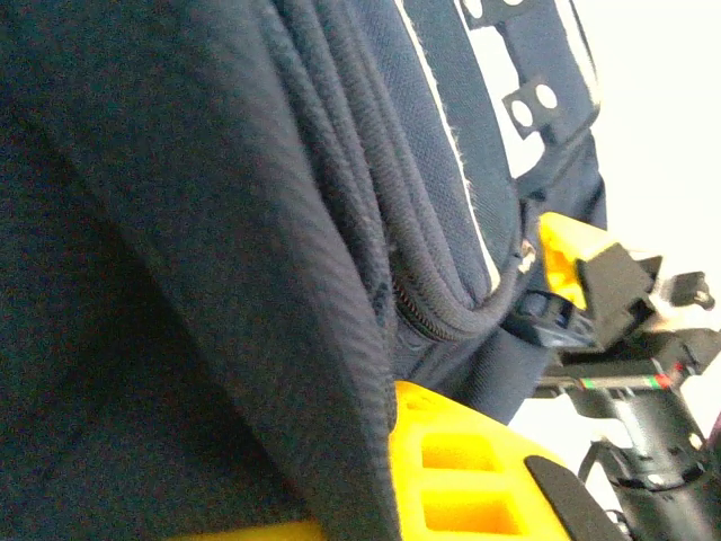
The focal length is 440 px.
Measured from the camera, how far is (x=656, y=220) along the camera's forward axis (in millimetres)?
690

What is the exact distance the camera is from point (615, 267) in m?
0.232

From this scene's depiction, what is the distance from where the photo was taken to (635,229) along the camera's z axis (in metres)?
0.728

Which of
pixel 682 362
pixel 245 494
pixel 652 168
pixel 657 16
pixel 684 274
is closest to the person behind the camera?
pixel 245 494

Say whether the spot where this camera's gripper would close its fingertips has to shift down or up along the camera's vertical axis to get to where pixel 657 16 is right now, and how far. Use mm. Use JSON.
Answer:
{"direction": "up", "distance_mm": 285}

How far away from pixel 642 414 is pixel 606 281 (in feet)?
0.231

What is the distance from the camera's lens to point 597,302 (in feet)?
0.717

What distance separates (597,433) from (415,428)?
0.729ft

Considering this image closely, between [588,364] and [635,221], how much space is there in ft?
1.981

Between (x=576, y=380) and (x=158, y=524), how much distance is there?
236 mm

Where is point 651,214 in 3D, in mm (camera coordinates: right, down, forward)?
(459, -84, 684)

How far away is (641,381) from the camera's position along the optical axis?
0.208 metres

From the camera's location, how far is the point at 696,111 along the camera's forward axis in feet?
1.666

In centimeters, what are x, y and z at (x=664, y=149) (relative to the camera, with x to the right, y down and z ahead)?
(39.9, -15.6, 57.1)

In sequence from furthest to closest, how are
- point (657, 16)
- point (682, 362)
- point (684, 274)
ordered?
point (657, 16) → point (684, 274) → point (682, 362)

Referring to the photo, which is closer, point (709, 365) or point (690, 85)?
point (709, 365)

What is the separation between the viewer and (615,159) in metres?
0.623

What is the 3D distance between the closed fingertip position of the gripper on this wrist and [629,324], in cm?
19.9

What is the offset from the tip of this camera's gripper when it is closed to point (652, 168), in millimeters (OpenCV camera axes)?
(407, -169, 511)

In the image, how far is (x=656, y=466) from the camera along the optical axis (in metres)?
0.228

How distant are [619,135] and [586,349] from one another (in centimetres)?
48.5

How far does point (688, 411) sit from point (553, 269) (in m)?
0.101

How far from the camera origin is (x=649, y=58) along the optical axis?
0.481 metres

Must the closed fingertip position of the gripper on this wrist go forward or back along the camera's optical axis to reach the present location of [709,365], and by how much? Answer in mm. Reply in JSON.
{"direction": "forward", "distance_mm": 115}

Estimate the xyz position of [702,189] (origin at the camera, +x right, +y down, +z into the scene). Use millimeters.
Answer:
(473, -108, 600)

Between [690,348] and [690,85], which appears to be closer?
[690,348]

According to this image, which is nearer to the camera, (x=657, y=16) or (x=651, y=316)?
(x=651, y=316)
